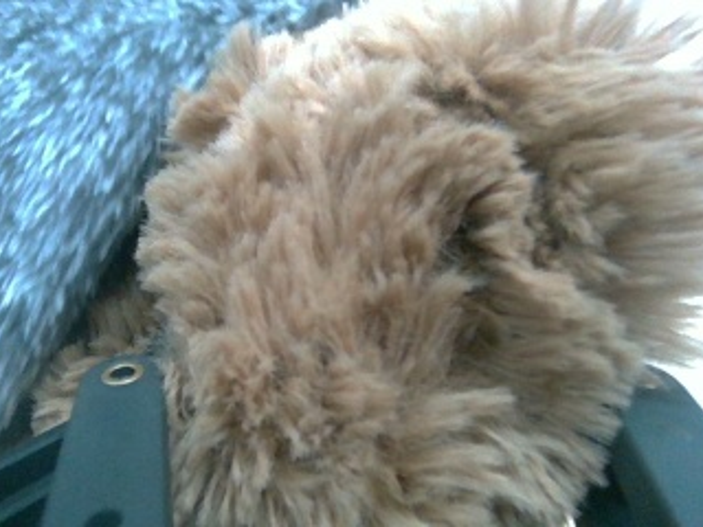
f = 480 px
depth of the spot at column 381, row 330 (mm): 67
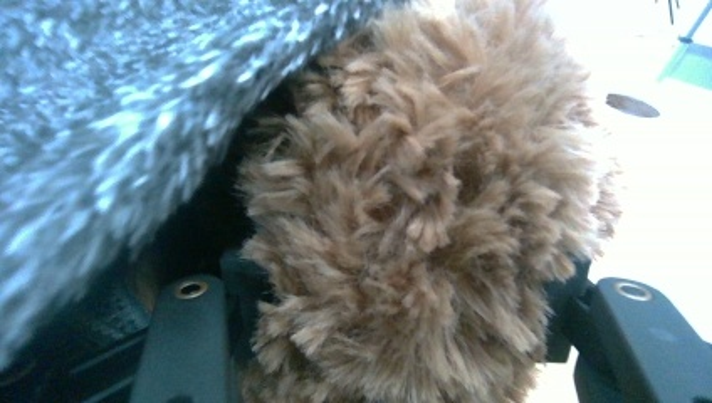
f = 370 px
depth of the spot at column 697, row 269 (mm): 188
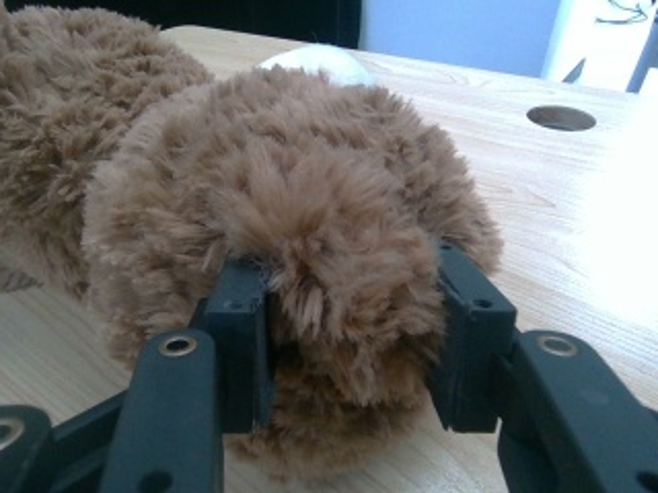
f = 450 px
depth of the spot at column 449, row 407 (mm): 83
